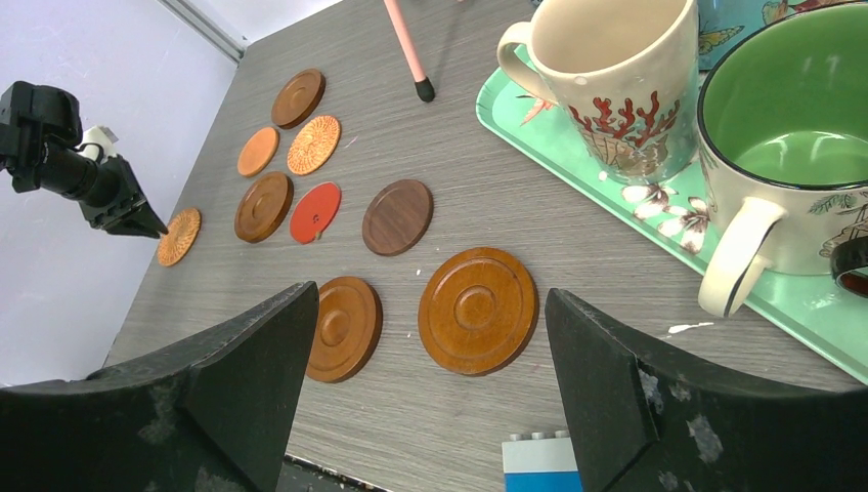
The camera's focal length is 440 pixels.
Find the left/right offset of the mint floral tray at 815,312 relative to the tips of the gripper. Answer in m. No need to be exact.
right by 0.22
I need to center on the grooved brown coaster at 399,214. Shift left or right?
left
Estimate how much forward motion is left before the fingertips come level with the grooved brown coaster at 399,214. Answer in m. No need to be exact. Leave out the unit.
0.24
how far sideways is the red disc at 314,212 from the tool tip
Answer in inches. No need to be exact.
left by 6
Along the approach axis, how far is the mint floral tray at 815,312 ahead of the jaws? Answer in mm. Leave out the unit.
52
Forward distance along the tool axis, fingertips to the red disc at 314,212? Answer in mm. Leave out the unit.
307
